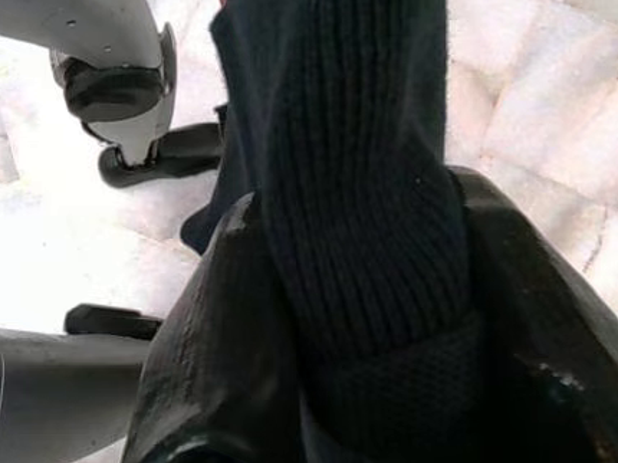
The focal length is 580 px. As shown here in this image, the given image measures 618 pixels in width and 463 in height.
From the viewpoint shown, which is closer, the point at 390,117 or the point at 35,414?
the point at 390,117

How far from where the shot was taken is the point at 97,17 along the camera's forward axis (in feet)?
1.237

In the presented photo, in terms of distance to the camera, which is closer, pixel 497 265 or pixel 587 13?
pixel 497 265

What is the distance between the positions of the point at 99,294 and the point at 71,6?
50.9 centimetres

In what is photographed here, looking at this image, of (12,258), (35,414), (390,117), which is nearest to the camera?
(390,117)

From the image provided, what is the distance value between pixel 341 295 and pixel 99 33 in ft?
1.269

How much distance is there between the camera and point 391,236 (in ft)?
0.205

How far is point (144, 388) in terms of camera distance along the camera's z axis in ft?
0.196

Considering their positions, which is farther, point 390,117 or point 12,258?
point 12,258

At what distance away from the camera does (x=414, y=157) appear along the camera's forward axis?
6.4 cm

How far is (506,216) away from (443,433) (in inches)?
1.05

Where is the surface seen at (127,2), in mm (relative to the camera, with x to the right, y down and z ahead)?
(-125, -157, 396)

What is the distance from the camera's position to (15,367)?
0.292 metres

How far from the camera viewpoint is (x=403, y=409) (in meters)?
0.063

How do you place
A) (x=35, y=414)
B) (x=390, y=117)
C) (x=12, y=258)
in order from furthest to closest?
1. (x=12, y=258)
2. (x=35, y=414)
3. (x=390, y=117)

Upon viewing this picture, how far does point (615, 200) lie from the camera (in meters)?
0.815

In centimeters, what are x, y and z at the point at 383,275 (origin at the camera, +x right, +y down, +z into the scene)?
(0.8, 0.5, 6.2)

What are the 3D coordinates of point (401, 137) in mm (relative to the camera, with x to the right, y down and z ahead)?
(10, -10, 62)

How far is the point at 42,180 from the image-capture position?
819 millimetres

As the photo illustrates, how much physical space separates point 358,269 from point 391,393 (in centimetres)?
1.4

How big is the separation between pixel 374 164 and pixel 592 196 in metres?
0.849

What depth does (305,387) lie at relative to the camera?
6.6 cm
